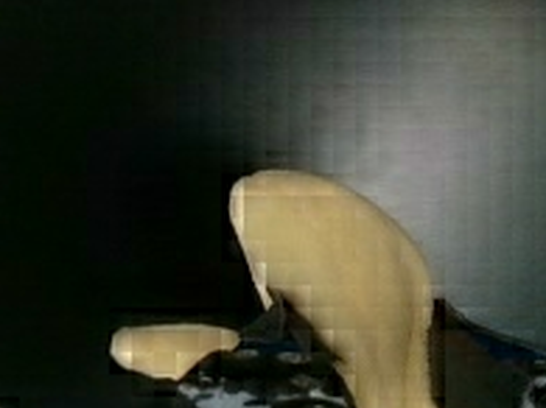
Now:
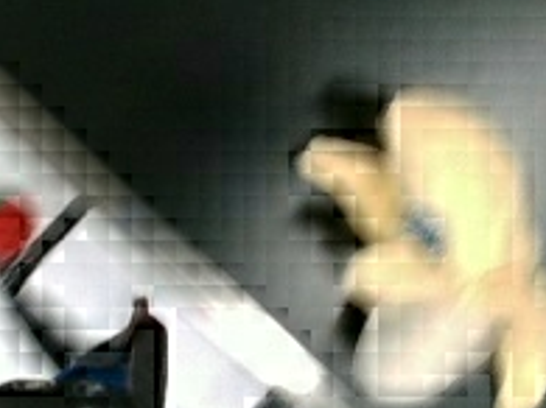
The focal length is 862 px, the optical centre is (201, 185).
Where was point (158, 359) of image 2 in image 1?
on the gripper
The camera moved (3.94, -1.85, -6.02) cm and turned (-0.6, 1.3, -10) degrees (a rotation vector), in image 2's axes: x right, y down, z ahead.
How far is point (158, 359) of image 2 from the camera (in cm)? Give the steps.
Same point in image 1: it moves with the camera, so can't triangulate
Estimated depth: about 14.0 cm
